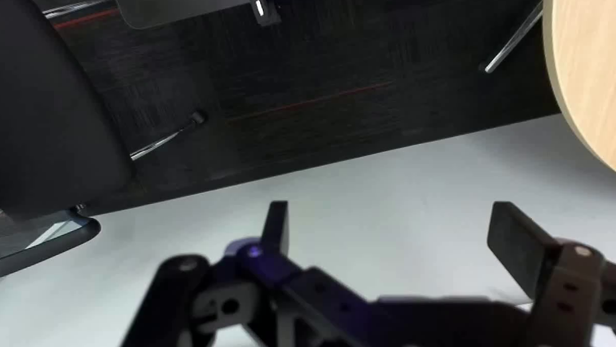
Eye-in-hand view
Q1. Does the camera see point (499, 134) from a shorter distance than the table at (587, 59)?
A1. No

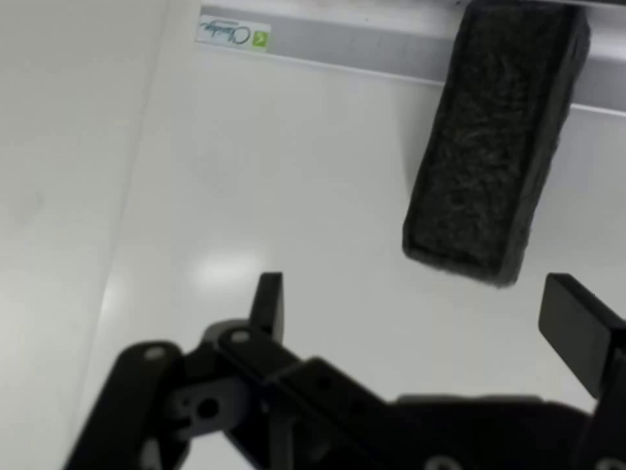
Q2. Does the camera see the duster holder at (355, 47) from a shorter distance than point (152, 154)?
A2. Yes

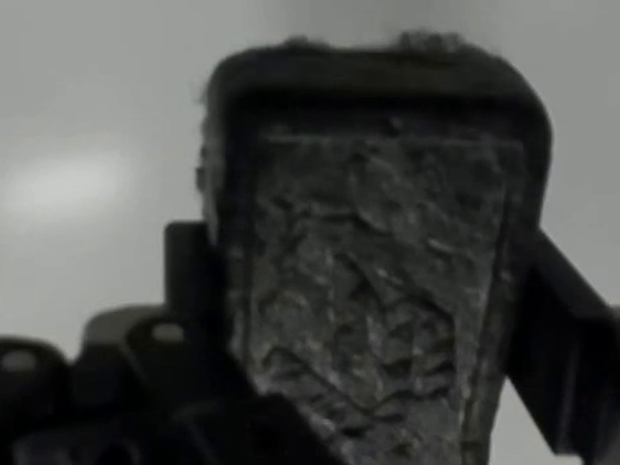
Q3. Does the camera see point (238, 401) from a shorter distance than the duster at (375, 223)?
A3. Yes

